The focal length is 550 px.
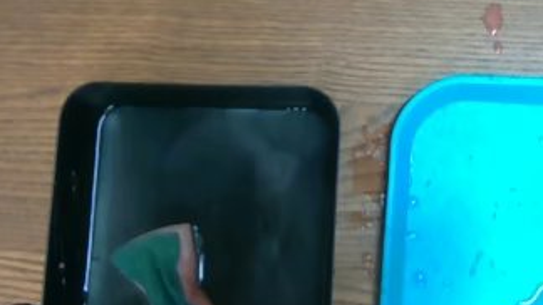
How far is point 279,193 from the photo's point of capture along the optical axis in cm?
37.3

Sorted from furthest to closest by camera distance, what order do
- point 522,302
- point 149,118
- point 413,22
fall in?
point 149,118 > point 413,22 > point 522,302

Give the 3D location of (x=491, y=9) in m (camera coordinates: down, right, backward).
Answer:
(-0.098, 0.150, -0.359)

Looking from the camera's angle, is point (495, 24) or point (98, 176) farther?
point (98, 176)

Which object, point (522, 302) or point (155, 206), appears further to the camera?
point (155, 206)

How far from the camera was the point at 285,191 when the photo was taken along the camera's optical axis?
1.222 ft

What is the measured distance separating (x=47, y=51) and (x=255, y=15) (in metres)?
0.163

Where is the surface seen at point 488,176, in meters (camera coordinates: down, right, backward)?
(0.016, 0.142, -0.346)

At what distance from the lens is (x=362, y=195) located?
365mm

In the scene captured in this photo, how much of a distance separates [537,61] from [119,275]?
12.64 inches

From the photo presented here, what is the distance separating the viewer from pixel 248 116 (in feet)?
1.255

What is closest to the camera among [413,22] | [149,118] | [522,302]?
[522,302]

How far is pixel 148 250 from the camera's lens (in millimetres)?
356

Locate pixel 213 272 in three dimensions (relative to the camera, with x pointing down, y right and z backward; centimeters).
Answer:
(8.2, -3.9, -37.7)

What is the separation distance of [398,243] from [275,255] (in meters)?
0.082

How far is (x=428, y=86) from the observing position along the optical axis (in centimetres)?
34.8

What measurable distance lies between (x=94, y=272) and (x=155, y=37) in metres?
0.174

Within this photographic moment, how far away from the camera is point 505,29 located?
356mm

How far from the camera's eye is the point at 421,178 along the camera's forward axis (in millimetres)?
355

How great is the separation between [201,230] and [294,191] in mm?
70

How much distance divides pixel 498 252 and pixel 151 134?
0.249 m

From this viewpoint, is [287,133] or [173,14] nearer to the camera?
[287,133]

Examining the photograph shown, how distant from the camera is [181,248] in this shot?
35.6cm
